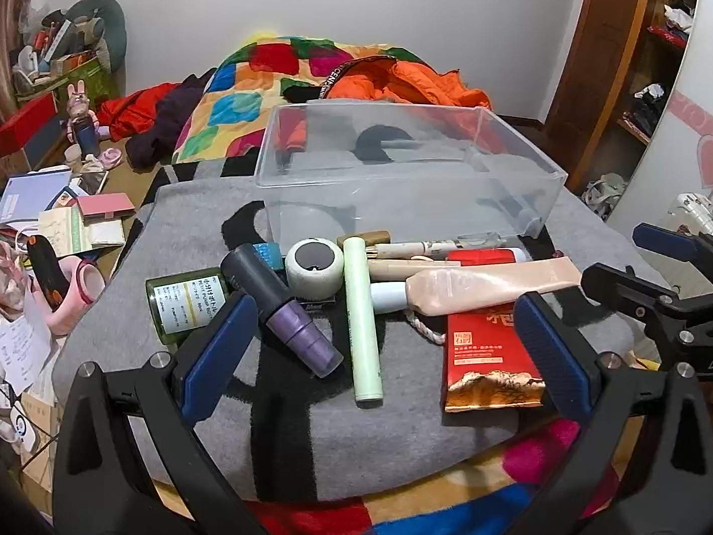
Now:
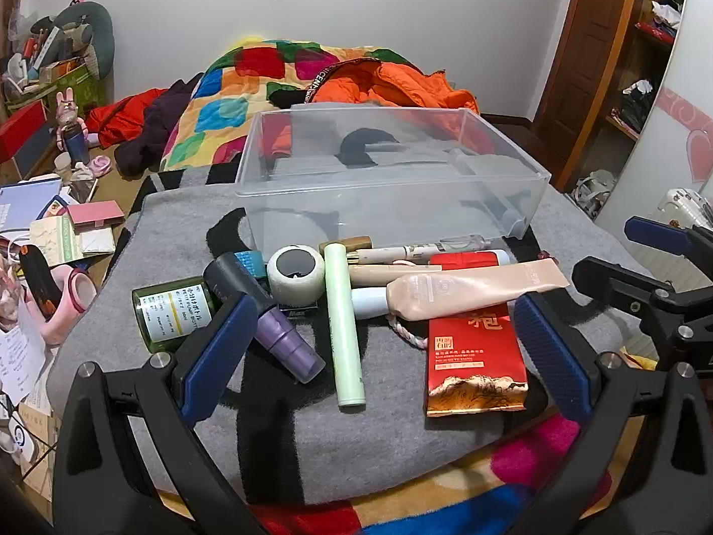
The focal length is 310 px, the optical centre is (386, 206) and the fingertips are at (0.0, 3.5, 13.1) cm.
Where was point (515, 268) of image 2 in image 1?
[532, 266]
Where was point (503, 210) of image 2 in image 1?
[518, 209]
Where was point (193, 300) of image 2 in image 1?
[209, 292]
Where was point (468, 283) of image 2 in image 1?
[487, 279]
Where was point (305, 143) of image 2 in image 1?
[320, 138]
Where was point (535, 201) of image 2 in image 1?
[550, 201]
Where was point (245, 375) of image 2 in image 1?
[260, 369]
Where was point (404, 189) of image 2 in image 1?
[423, 185]
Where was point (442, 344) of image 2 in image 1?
[460, 339]
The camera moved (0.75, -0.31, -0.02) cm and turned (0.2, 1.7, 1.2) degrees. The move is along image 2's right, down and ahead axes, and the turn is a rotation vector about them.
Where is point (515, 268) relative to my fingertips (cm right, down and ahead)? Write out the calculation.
Match in image 1: (532, 266)
Lens distortion: too large to triangulate
Depth ≈ 19.3 cm
Right of the camera ≈ 8.7 cm
Down from the camera ≈ 4.2 cm
Offset = (right, down, depth) − fingertips = (8.7, 4.2, 19.3) − (0.0, 3.5, 13.1) = (8.7, 0.7, 6.2) cm
Would closing now pinch that exact spot? no
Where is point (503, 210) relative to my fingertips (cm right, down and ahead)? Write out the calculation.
Match in image 1: (518, 209)
Lens distortion: small
Without the rotation = (518, 209) rotated by (-0.2, -1.7, -1.2) degrees = (507, 207)
Parallax in x = 507 − 503 = 4 px, too small to triangulate
Depth ≈ 26.3 cm
Right of the camera ≈ 10.5 cm
Down from the camera ≈ 0.4 cm
Offset = (right, down, depth) − fingertips = (10.5, 0.4, 26.3) − (0.0, 3.5, 13.1) = (10.5, -3.1, 13.2) cm
Would closing now pinch that exact spot? no
